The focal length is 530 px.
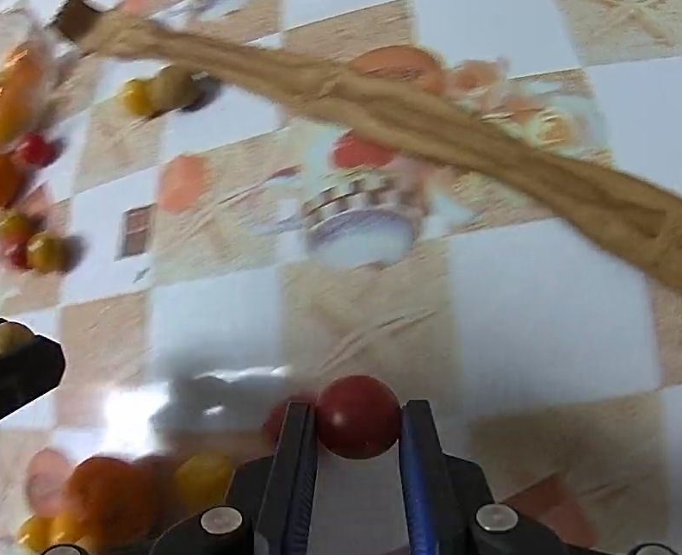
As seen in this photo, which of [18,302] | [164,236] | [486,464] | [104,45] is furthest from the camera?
[104,45]

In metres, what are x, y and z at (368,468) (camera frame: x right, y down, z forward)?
(0.009, 0.065, 0.173)

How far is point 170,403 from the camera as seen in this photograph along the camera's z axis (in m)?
0.208

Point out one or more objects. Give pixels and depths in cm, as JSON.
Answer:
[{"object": "red tomato", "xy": [356, 414], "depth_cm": 11.5}]

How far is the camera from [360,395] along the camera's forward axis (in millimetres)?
116

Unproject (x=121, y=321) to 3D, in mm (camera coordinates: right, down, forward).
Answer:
(-102, 20, 231)

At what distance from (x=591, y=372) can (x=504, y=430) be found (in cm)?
3.4

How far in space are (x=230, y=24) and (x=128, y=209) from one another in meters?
0.116

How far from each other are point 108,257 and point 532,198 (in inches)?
7.69

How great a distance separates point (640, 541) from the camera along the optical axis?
5.26 inches

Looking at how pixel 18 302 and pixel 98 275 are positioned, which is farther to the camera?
pixel 18 302

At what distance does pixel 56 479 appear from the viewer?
0.724 feet

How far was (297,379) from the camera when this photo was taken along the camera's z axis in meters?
0.192

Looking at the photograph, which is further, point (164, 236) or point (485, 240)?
point (164, 236)

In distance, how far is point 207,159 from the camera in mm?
238

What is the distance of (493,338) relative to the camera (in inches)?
6.73

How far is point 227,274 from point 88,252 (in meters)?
0.092

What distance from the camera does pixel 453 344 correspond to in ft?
0.575
